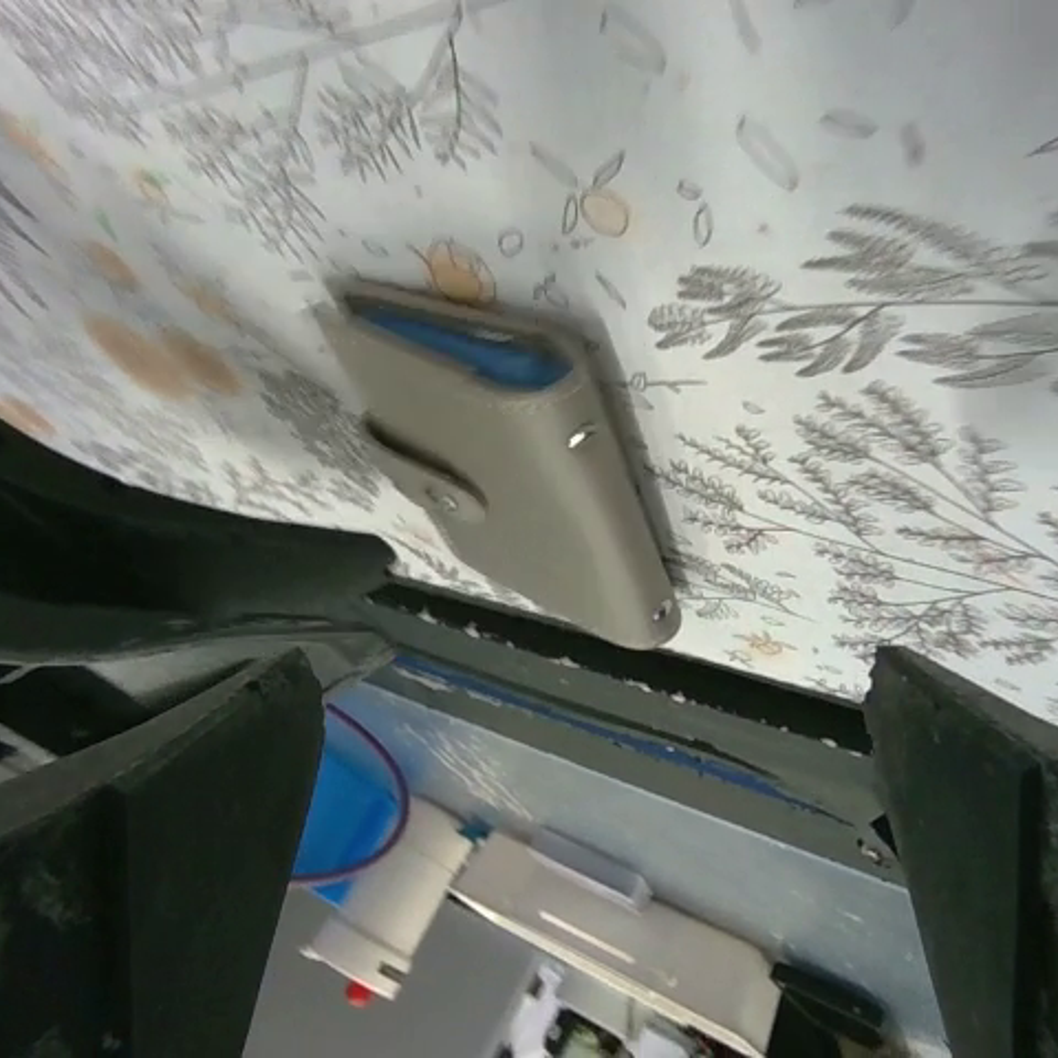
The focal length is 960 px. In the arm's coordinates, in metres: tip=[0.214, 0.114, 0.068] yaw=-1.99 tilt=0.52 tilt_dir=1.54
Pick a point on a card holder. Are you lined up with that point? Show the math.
Card holder: pixel (497, 441)
Spot straight below the gripper: (761, 364)
Offset right in the picture ~ -0.050 m
Offset up in the picture ~ -0.034 m
Picture right, in the arm's axes = (cos(yaw), sin(yaw)) = (cos(-1.99), sin(-1.99)) = (-0.407, -0.913)
Picture up, in the arm's axes = (-sin(yaw), cos(yaw)) = (0.913, -0.407)
Move = offset right * picture right + offset up * picture up = -0.050 * (-0.407, -0.913) + (-0.034) * (0.913, -0.407) = (-0.011, 0.059) m
Target = tip + move = (0.214, 0.114) + (-0.011, 0.059) = (0.203, 0.173) m
Length of the move = sqrt((-0.011)**2 + 0.059**2) = 0.060 m
Lined up (within 0.02 m)? 0.060 >= 0.02, so no
